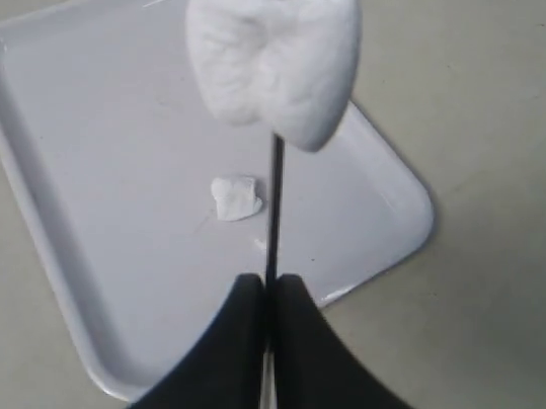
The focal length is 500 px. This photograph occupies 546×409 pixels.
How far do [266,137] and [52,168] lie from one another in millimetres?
121

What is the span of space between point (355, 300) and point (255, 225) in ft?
0.209

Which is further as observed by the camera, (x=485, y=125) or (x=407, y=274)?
(x=485, y=125)

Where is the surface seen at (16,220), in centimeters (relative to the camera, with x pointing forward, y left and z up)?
(25.6, 13.1, -0.8)

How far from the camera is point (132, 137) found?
0.939 ft

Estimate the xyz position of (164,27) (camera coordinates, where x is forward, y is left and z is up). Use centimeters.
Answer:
(32.9, 7.3, 11.9)

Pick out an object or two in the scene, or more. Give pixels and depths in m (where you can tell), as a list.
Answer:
- tray [95, 160]: 0.276 m
- skewer [276, 201]

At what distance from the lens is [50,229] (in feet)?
0.831

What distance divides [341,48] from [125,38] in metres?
0.277

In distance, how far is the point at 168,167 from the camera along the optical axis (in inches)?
10.98

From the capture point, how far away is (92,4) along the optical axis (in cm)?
32.4

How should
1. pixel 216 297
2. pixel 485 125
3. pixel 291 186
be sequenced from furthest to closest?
pixel 485 125 → pixel 291 186 → pixel 216 297

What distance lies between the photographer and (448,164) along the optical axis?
0.982 feet

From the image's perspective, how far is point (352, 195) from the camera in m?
0.282

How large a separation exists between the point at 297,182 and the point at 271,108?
19.8 centimetres

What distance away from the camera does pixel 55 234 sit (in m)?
0.253

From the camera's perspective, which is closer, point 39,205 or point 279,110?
point 279,110

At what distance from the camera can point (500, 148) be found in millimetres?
309
